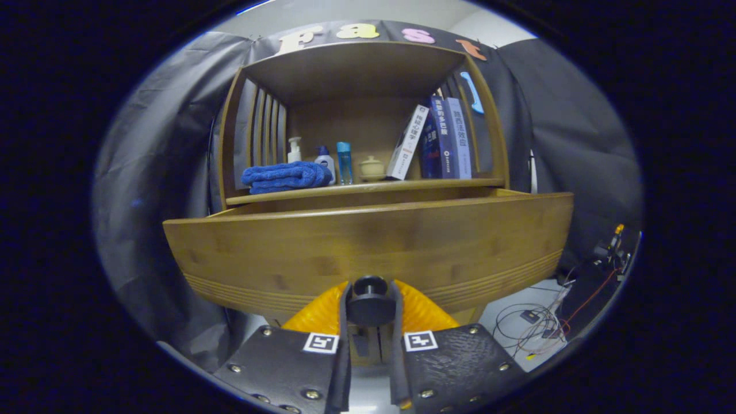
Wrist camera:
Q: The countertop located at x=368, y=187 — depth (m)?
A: 0.292 m.
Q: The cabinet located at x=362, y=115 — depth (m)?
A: 0.582 m.
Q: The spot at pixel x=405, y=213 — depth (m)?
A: 0.138 m.
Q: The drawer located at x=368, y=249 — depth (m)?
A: 0.142 m.
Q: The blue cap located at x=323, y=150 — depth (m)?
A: 0.536 m.
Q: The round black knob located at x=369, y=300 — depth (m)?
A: 0.113 m.
